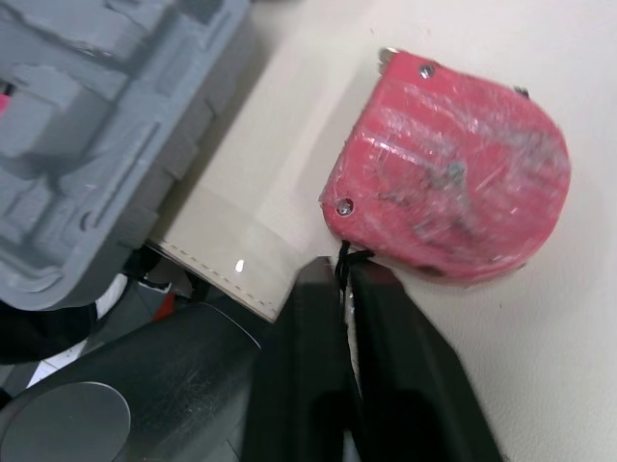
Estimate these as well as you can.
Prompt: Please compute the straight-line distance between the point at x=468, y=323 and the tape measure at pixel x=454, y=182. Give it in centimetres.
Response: About 3.7 cm, straight-line.

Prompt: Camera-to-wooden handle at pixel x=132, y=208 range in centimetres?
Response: I'd need a view that shows the wooden handle, and this one doesn't.

